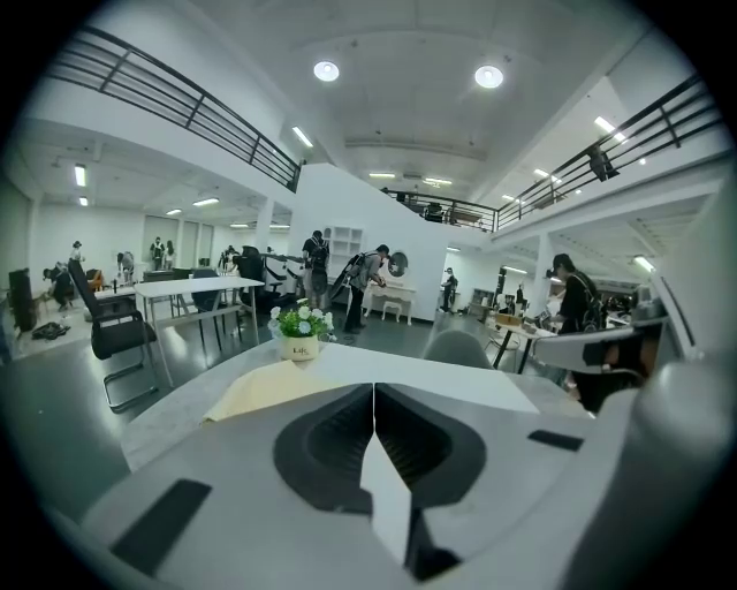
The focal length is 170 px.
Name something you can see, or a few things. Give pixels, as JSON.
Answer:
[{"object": "pants", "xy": [259, 392]}]

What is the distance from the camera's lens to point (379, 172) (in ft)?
24.176

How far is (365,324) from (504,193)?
7321 mm

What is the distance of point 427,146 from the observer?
5.152m

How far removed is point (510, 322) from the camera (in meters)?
1.534

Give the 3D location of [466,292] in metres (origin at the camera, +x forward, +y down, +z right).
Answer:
(5.678, -0.146, 3.370)

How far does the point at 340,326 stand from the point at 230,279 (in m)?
1.817

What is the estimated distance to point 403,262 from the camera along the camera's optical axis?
3.853 metres

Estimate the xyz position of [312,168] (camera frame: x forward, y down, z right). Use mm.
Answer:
(3928, -3426, -1571)

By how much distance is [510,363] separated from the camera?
7.315 ft

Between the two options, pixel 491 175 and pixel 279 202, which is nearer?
pixel 279 202

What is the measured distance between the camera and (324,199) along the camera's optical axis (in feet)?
12.899

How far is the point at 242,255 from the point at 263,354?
2328mm

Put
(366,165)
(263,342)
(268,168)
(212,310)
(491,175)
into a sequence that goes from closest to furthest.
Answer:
1. (212,310)
2. (263,342)
3. (268,168)
4. (491,175)
5. (366,165)

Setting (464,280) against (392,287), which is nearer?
(392,287)

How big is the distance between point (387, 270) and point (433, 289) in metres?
1.147

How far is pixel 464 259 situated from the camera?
557.9 centimetres

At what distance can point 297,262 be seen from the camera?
3.802 metres
